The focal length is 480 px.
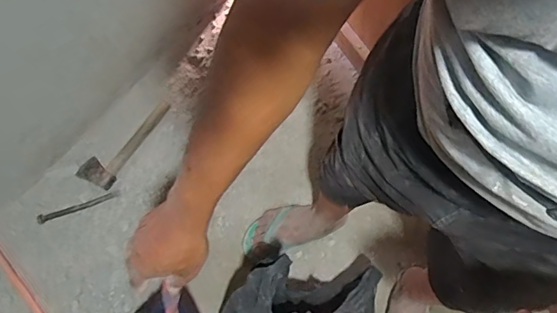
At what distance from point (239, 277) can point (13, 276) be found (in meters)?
0.541

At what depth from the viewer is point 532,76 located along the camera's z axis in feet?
0.837

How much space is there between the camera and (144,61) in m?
1.420

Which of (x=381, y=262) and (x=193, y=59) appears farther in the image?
(x=193, y=59)

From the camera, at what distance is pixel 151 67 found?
1.445 m

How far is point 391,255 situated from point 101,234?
747mm

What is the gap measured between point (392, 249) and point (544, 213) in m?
0.896

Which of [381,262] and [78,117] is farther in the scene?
[78,117]

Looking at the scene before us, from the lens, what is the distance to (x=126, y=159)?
130.9 centimetres

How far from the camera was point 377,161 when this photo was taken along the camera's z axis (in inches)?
25.43

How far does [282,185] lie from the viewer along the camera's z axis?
125.6 cm

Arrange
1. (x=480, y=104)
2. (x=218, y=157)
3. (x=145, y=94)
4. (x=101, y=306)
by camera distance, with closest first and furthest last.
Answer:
(x=480, y=104) → (x=218, y=157) → (x=101, y=306) → (x=145, y=94)

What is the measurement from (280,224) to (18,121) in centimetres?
70.9

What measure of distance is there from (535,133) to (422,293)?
0.861 m

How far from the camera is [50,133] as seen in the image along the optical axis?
1.279m

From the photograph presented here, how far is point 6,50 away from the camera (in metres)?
1.104

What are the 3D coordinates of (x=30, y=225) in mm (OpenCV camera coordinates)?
(-636, 178, 1219)

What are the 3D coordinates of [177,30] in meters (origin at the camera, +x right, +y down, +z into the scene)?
(-0.311, -0.388, 1.460)

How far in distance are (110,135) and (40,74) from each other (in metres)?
0.249

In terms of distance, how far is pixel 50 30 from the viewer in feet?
3.820

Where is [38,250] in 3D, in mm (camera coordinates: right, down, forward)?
(-603, 234, 1191)

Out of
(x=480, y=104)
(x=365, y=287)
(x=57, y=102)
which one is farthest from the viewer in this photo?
(x=57, y=102)

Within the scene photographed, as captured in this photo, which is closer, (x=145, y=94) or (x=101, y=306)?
(x=101, y=306)
